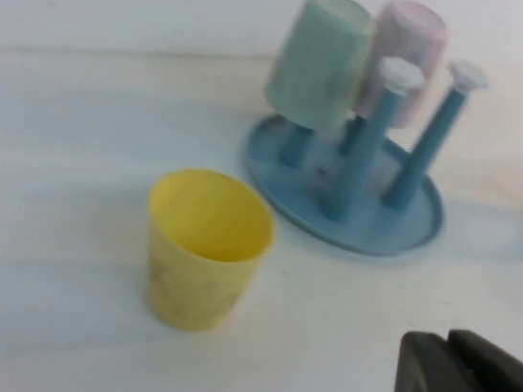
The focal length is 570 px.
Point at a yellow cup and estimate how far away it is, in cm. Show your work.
Pixel: (210, 222)
Opposite edges: (209, 328), (212, 171)
Size in the image = sqrt((212 - 209)**2 + (328 - 171)**2) = 157 px
Real size ~ 10.3 cm
Depth = focal length * real size / size in the image = 570 * 10.3 / 157 = 37.4 cm
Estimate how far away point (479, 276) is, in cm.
50.3
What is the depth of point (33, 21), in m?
0.525
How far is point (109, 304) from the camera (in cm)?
38.5
